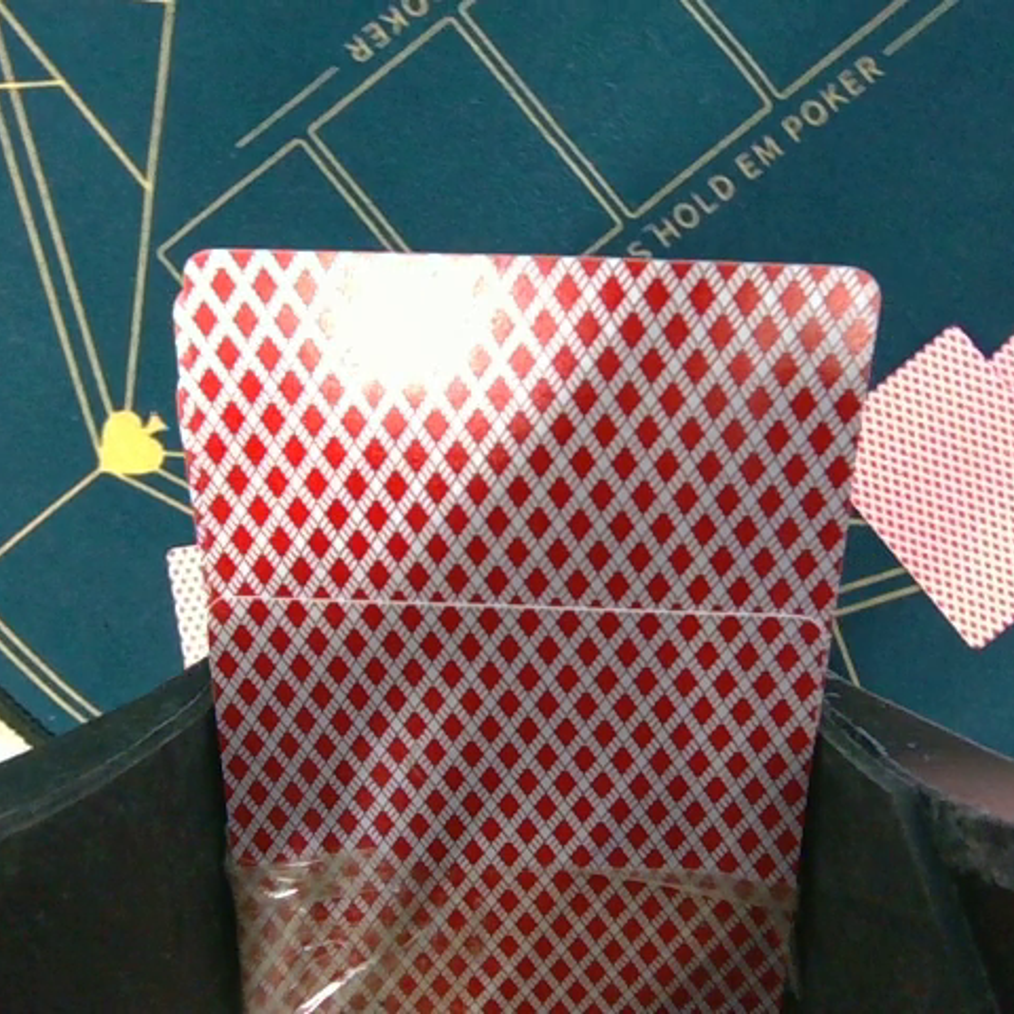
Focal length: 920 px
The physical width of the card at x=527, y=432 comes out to 33 millimeters.
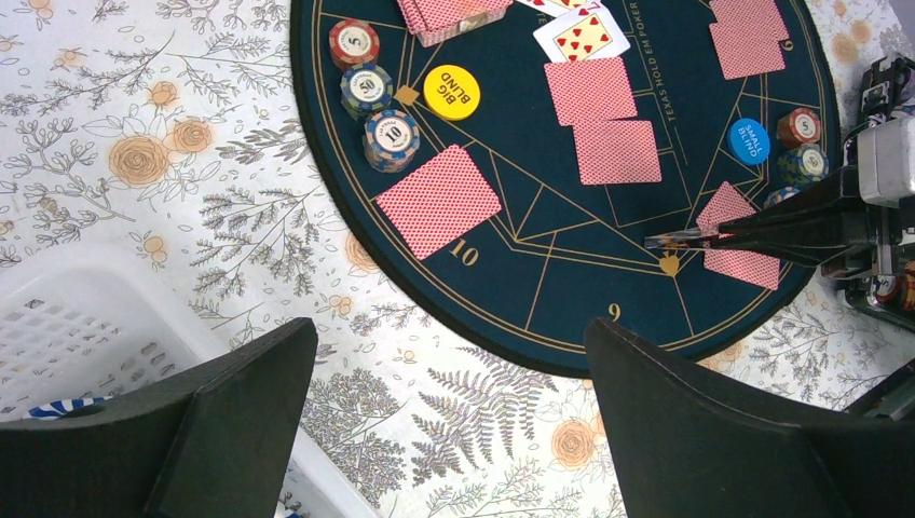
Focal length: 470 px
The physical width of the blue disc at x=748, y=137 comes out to 50 millimeters.
